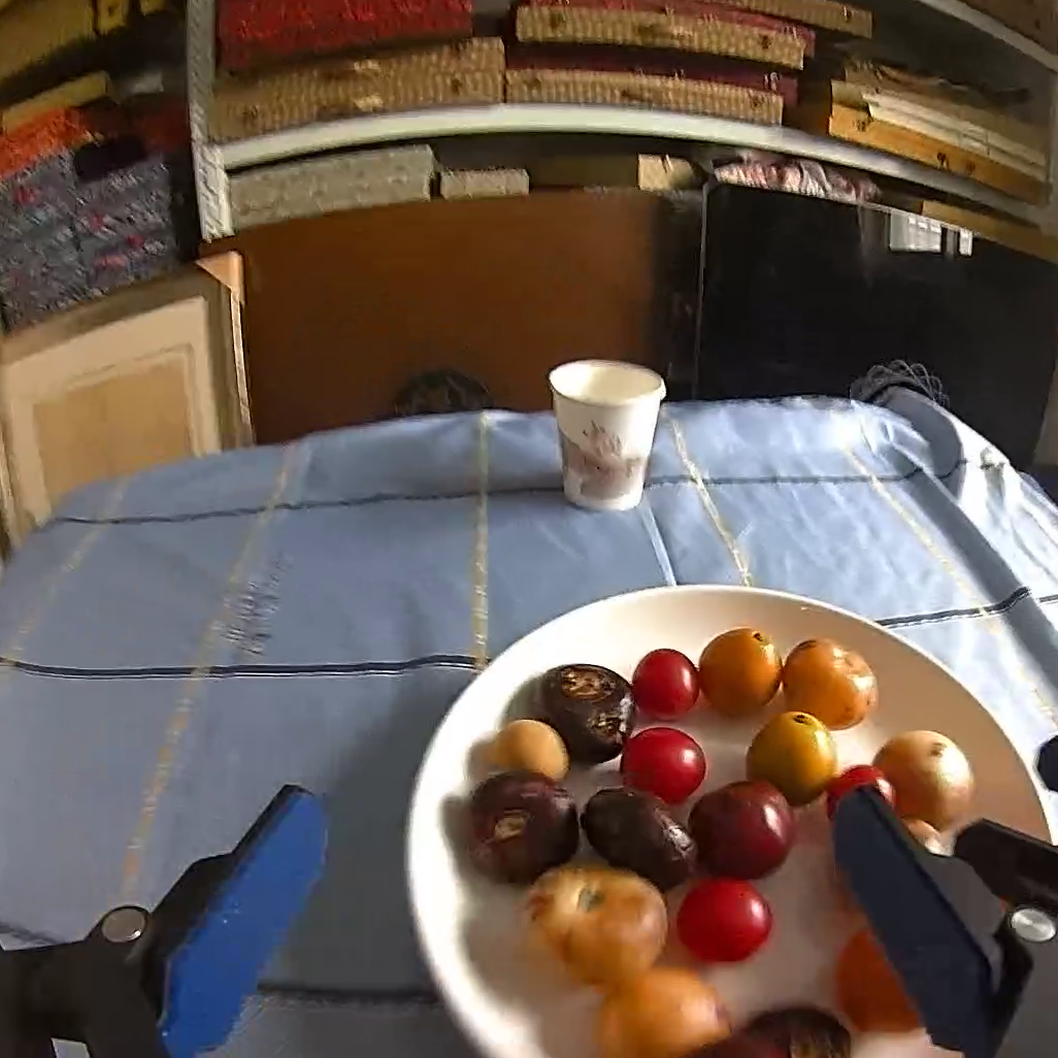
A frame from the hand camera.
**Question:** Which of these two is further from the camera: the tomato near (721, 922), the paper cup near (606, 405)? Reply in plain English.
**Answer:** Of the tomato near (721, 922) and the paper cup near (606, 405), the one sitting further away is the paper cup.

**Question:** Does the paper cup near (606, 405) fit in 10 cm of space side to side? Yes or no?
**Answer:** Yes.

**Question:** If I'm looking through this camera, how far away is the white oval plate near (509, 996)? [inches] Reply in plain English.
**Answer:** The depth of the white oval plate near (509, 996) is 6.8 in.

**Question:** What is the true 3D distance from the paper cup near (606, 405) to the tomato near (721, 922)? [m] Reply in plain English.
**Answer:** Between the paper cup near (606, 405) and the tomato near (721, 922), the distance is 0.292 m.

